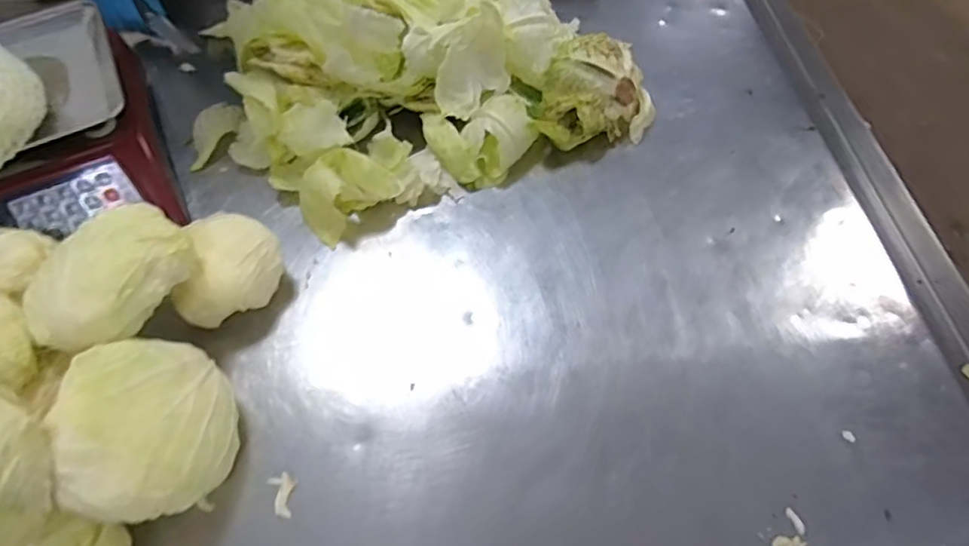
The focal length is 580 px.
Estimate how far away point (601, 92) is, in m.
0.732
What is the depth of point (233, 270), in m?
0.608
